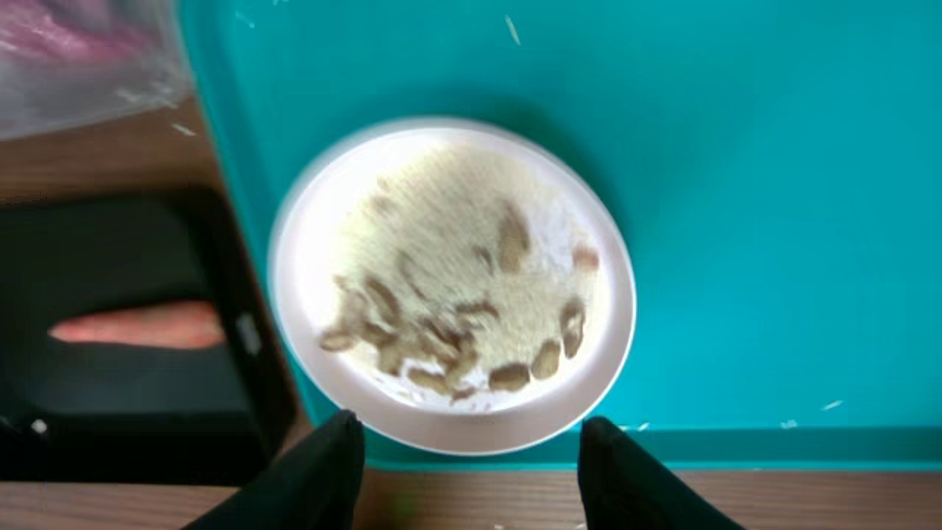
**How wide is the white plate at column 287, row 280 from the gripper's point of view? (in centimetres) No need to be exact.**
The width of the white plate at column 287, row 280 is 18 centimetres.

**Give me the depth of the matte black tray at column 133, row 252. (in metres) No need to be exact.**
In this image, the depth of the matte black tray at column 133, row 252 is roughly 0.29 metres.

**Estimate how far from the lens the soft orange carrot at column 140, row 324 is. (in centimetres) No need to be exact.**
The z-distance from the camera to the soft orange carrot at column 140, row 324 is 29 centimetres.

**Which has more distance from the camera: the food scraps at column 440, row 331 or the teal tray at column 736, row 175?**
Of the teal tray at column 736, row 175 and the food scraps at column 440, row 331, the one sitting further away is the food scraps.

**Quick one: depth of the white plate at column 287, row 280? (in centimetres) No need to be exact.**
Along the camera's viewing axis, the white plate at column 287, row 280 is 25 centimetres out.

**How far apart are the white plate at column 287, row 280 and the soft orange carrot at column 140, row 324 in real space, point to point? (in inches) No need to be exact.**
The white plate at column 287, row 280 and the soft orange carrot at column 140, row 324 are 4 inches apart.

